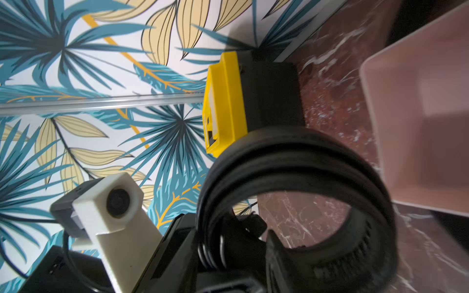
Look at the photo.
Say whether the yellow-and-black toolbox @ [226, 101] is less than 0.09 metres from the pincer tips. Nope.
